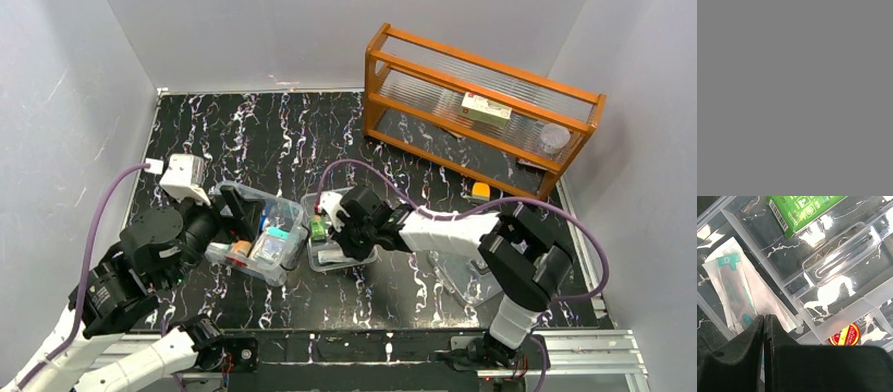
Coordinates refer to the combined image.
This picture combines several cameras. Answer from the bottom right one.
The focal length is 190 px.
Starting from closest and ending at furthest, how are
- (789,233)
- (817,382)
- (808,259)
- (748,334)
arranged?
(817,382)
(748,334)
(789,233)
(808,259)

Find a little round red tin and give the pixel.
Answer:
(844, 334)

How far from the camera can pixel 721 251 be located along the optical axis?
14.1 centimetres

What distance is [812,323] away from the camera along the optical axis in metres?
0.166

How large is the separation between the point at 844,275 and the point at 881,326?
0.054 meters

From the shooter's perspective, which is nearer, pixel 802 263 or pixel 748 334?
pixel 748 334

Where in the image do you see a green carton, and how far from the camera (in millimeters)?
(814, 196), 124 millimeters

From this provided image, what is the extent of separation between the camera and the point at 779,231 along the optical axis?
0.491ft

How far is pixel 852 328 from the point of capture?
0.160 meters

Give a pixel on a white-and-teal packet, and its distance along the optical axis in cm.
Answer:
(733, 287), 14.3 cm

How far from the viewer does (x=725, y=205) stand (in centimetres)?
14.4

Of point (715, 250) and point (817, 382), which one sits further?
point (715, 250)

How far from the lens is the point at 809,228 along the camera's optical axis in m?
0.150

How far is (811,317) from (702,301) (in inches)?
3.77

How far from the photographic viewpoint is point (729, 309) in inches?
5.83

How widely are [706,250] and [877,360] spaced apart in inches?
5.98

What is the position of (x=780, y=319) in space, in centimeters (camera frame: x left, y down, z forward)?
(1.2, 2.0, 15.4)

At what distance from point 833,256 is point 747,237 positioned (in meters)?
0.067

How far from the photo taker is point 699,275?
0.510ft

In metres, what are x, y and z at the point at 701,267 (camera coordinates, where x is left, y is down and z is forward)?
(0.078, -0.022, 0.154)
